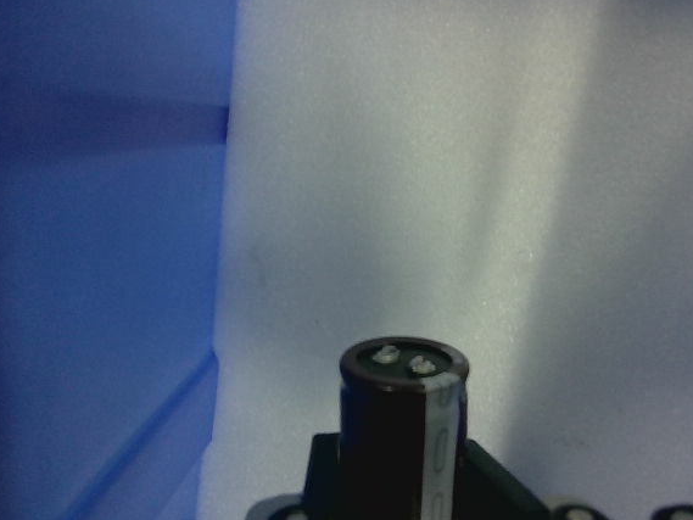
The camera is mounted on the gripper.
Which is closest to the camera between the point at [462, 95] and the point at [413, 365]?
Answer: the point at [413, 365]
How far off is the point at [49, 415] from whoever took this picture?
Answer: 12 centimetres
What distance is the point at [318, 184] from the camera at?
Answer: 20 centimetres
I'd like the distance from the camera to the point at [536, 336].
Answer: 20 centimetres
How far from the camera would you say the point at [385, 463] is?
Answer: 12 centimetres
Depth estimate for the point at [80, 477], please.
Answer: 13 centimetres
